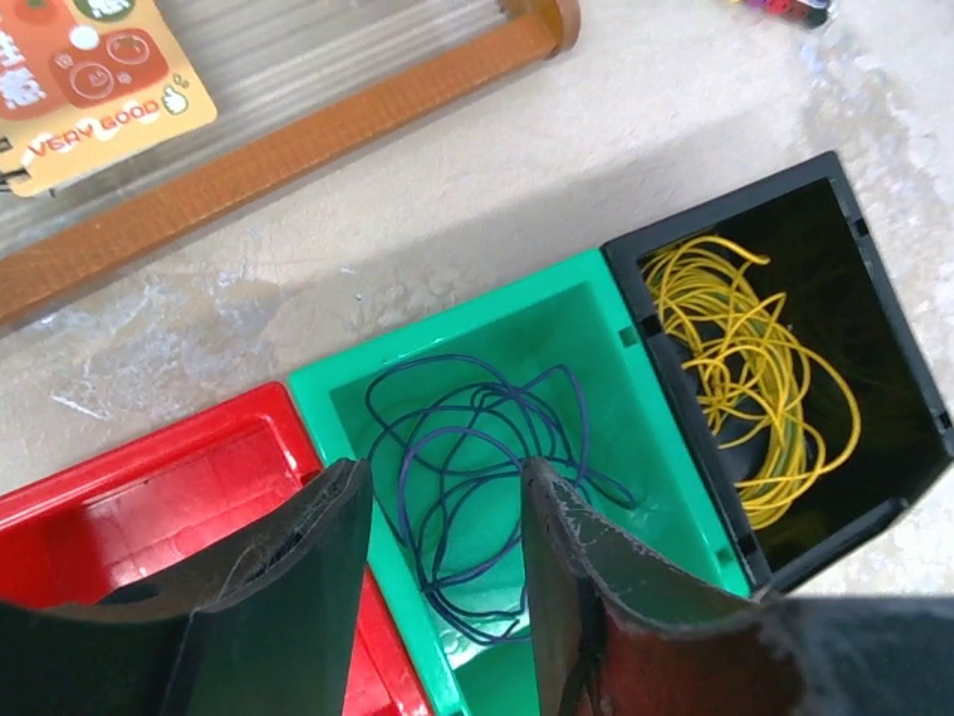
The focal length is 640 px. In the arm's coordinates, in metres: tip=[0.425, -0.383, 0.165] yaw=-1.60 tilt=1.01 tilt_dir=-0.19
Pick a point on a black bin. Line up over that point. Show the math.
Black bin: at (932, 396)
Spot straight below the gripper: (377, 471)
Error right in the image ≈ 0.227 m
Error up in the image ≈ 0.032 m
Image right, in the arm's axes = (cos(yaw), sin(yaw)) = (cos(-1.60), sin(-1.60)) = (-0.029, -1.000)
Image up, in the arm's axes = (-sin(yaw), cos(yaw)) = (1.000, -0.029)
Move = error right * image right + error up * image up = 0.227 * (-0.029, -1.000) + 0.032 * (1.000, -0.029) = (0.025, -0.228) m
Target = tip + move = (0.425, -0.383) + (0.025, -0.228) = (0.450, -0.611) m
Length of the move = sqrt(0.025^2 + (-0.228)^2) = 0.229 m
Lined up to begin with (within 0.02 m)? 0.229 >= 0.02, so no
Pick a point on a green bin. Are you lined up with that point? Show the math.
Green bin: at (611, 321)
Spot straight below the gripper: (377, 471)
Error right in the image ≈ 0.075 m
Error up in the image ≈ 0.054 m
Image right, in the arm's axes = (cos(yaw), sin(yaw)) = (cos(-1.60), sin(-1.60)) = (-0.029, -1.000)
Image up, in the arm's axes = (-sin(yaw), cos(yaw)) = (1.000, -0.029)
Move = error right * image right + error up * image up = 0.075 * (-0.029, -1.000) + 0.054 * (1.000, -0.029) = (0.052, -0.077) m
Target = tip + move = (0.425, -0.383) + (0.052, -0.077) = (0.477, -0.460) m
Length of the move = sqrt(0.052^2 + (-0.077)^2) = 0.093 m
Lined up (within 0.02 m)? 0.093 >= 0.02, so no
